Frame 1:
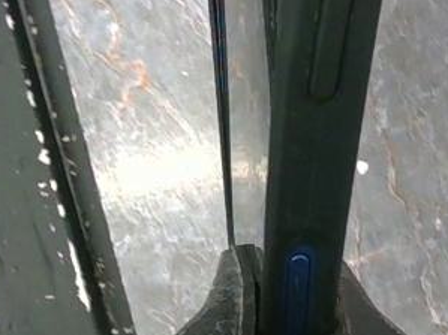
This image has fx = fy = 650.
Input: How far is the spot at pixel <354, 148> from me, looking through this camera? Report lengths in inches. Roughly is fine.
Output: Depth: 3 in.
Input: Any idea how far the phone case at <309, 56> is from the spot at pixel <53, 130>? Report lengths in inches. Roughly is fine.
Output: Roughly 13 in in a straight line.
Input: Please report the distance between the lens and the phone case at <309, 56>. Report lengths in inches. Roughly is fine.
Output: Its depth is about 3 in.
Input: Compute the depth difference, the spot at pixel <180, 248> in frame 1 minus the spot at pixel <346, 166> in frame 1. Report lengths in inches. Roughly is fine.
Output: The spot at pixel <180, 248> in frame 1 sits 12 in further back.
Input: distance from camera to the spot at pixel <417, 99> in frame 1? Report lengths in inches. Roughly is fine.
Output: Depth: 14 in.
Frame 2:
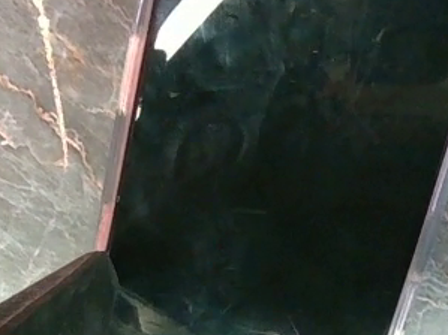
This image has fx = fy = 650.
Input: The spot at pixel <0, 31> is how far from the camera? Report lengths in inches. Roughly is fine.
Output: It's about 6 in away.
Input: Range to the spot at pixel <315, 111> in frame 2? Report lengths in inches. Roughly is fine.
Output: Depth: 6 in.
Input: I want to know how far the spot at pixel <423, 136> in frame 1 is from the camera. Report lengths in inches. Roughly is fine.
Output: Close to 14 in.
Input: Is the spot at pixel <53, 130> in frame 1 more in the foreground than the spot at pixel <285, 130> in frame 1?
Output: No
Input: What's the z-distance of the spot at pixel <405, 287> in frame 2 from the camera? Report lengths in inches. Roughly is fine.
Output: Estimated at 6 in.
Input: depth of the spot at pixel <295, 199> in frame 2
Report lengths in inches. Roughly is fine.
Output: The depth is 6 in.
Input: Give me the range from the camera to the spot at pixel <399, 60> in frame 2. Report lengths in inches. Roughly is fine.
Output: Roughly 5 in.
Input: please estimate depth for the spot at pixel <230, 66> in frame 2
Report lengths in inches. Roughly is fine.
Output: 6 in.
